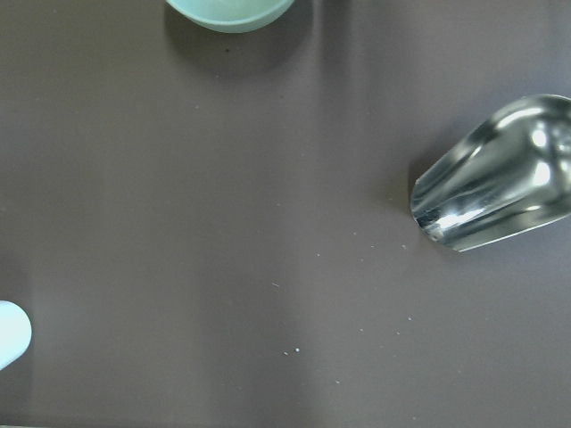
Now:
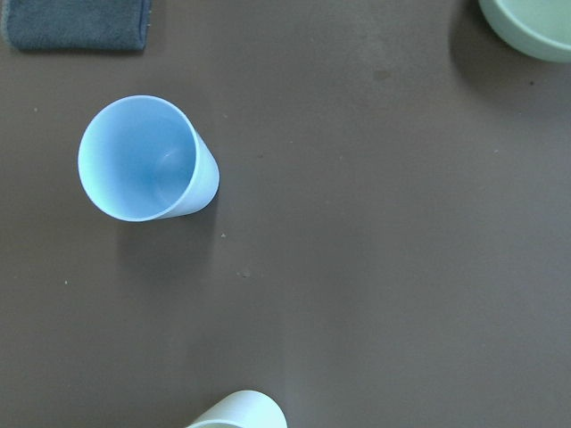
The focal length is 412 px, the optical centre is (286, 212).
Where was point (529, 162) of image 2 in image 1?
[222, 116]
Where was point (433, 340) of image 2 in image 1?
[144, 259]
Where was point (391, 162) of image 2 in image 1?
[115, 116]
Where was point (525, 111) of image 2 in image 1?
[220, 73]
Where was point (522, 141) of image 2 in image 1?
[217, 99]
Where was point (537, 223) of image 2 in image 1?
[226, 166]
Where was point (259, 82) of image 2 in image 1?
[11, 47]
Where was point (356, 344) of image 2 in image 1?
[86, 264]
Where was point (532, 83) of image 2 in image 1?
[227, 50]
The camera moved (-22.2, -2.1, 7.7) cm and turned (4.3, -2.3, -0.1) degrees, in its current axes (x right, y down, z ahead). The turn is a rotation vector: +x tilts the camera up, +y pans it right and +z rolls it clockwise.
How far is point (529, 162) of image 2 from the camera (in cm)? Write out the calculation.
In image 1: (222, 116)
Lens distortion: small
Corrected for the turn = (222, 116) rotated by (-4.3, 2.3, 0.1) degrees = (240, 148)
Disparity in x = 240 - 529 = -289 px
Pixels from centre = 240 - 286 = -46 px
Depth = (focal length * move right - pixels from centre * move ahead) / disparity = (412 * (-22.2) - (-46) * 7.7) / (-289) = (-9146.4 - (-354.2)) / (-289) = -8792.2 / (-289) = 30.4 cm
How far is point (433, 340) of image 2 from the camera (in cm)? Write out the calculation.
In image 1: (144, 259)
Lens distortion: small
Corrected for the turn = (144, 259) rotated by (-4.3, 2.3, 0.1) degrees = (161, 290)
Disparity in x = 161 - 433 = -272 px
Pixels from centre = 161 - 286 = -125 px
Depth = (focal length * move right - pixels from centre * move ahead) / disparity = (412 * (-22.2) - (-125) * 7.7) / (-272) = (-9146.4 - (-962.5)) / (-272) = -8183.9 / (-272) = 30.1 cm
